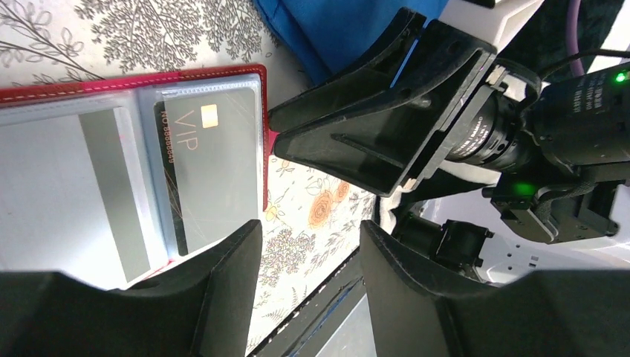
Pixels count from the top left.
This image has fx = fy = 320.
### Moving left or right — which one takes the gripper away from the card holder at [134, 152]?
right

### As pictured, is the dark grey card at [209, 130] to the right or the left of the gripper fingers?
left

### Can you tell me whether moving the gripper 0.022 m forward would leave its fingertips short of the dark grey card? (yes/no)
yes

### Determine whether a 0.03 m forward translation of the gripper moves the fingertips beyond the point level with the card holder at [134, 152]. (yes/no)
yes

